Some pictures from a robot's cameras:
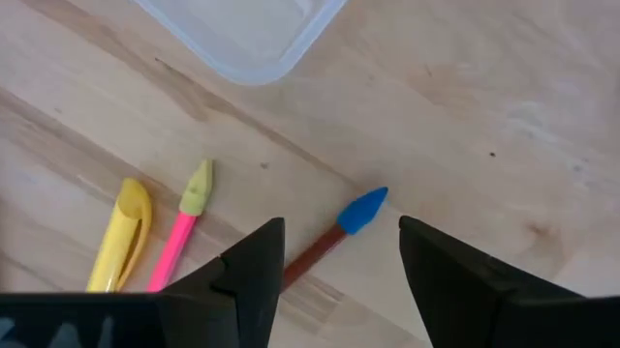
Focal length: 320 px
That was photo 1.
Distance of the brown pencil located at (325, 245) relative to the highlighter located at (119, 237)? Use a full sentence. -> The vector from the highlighter located at (119, 237) to the brown pencil located at (325, 245) has a length of 8.8 cm.
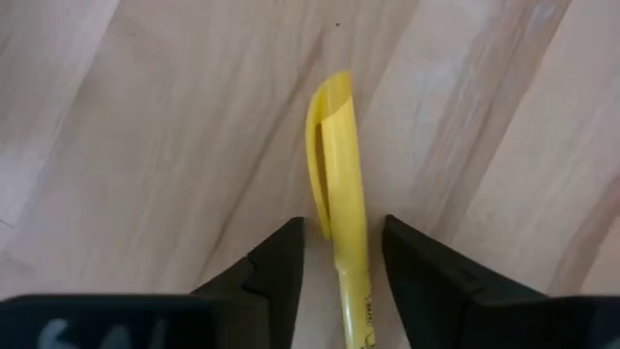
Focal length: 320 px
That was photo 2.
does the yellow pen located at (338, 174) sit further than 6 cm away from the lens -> Yes
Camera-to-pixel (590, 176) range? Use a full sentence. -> The distance from the camera to pixel (590, 176) is 10.4 cm.
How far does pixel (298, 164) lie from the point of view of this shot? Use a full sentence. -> Pixel (298, 164) appears at a camera distance of 10.7 cm.
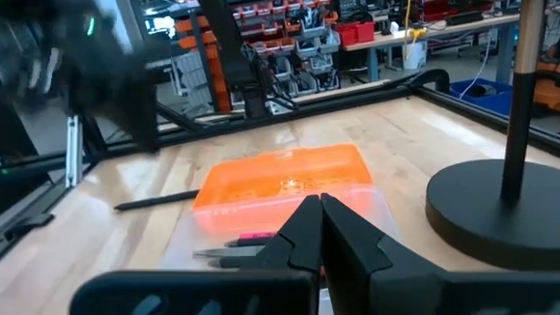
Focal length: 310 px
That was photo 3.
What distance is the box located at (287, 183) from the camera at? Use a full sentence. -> The estimated depth of the box located at (287, 183) from the camera is 43.6 cm.
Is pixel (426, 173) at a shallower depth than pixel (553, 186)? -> No
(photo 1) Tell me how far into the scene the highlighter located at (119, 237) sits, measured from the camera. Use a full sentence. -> The depth at the highlighter located at (119, 237) is 13.2 cm.
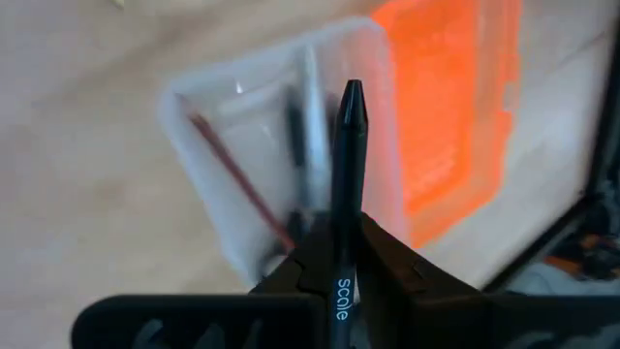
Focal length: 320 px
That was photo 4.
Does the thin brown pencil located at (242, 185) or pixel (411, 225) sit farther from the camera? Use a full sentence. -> Of the thin brown pencil located at (242, 185) and pixel (411, 225), the one farther from the camera is pixel (411, 225).
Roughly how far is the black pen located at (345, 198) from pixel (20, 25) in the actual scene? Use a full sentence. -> The straight-line distance between the black pen located at (345, 198) and pixel (20, 25) is 16.0 cm.
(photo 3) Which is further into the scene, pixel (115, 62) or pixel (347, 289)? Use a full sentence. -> Of pixel (115, 62) and pixel (347, 289), the one with the larger depth is pixel (115, 62).
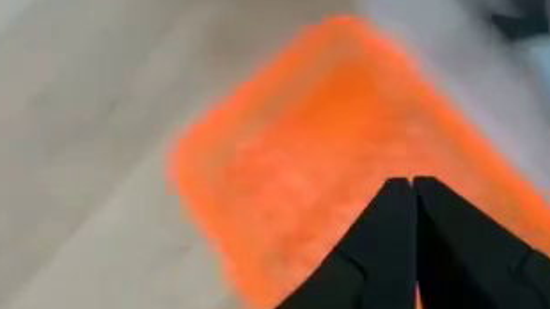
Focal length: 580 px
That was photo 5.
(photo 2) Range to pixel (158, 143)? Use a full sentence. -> As far as I can tell, pixel (158, 143) is 10.9 cm from the camera.
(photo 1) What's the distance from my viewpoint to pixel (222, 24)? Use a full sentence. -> From where the picture was taken, pixel (222, 24) is about 12.1 cm away.
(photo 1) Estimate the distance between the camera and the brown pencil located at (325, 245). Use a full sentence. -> The camera is separated from the brown pencil located at (325, 245) by 13.8 cm.
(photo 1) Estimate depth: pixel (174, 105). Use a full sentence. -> Pixel (174, 105) has a depth from the camera of 12.9 cm.
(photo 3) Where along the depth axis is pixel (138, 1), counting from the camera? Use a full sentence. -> Pixel (138, 1) is at a depth of 362.2 cm.
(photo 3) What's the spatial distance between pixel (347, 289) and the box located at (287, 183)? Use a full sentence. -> The box located at (287, 183) lies at a distance from pixel (347, 289) of about 36.4 cm.
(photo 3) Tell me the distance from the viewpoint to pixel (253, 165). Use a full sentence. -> Pixel (253, 165) is at a depth of 46.6 cm.
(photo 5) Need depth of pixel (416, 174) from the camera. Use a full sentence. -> Looking through the camera, pixel (416, 174) is about 30.6 cm away.
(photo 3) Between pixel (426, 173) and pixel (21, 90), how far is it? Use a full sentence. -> Between pixel (21, 90) and pixel (426, 173), the distance is 44.3 cm.
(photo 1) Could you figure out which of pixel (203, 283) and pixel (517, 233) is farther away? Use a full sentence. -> Between pixel (517, 233) and pixel (203, 283), the one that lies farther from the camera is pixel (517, 233).
